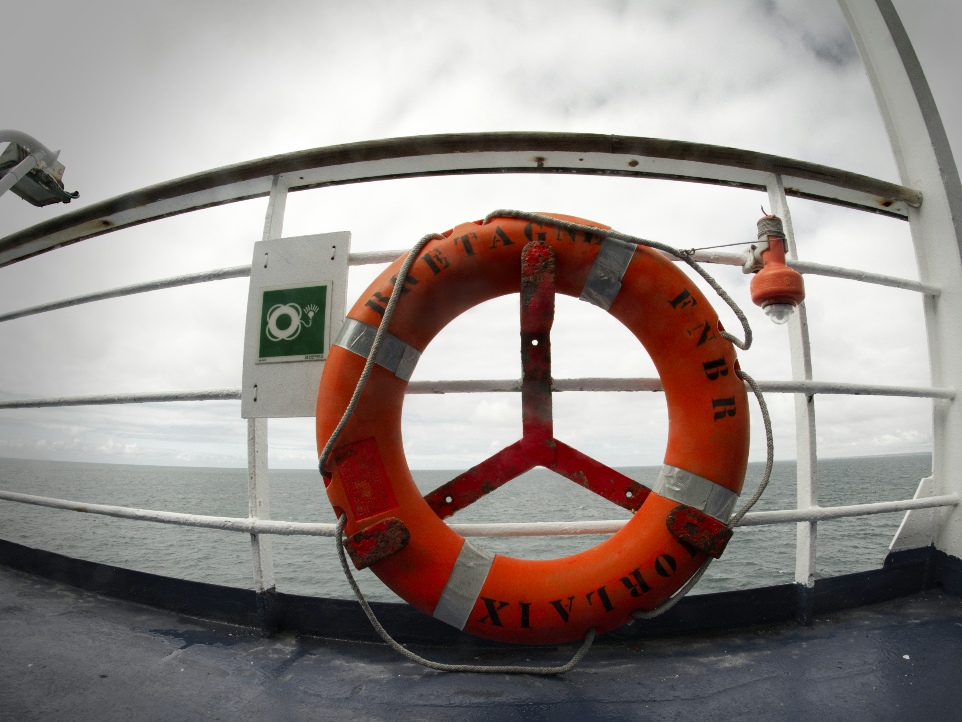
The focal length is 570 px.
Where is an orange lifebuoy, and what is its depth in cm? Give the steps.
Location: (658, 511)
Opposite edges: (332, 500), (736, 367)
Span in the image = sqrt((736 - 332)^2 + (500 - 367)^2) = 425 px
Real span: about 74.0 cm
Distance = focal length * real span / span in the image = 570 * 74.0 / 425 = 99.2 cm
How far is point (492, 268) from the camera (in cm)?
99.9
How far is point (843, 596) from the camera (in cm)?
131.4
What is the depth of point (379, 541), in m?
0.94
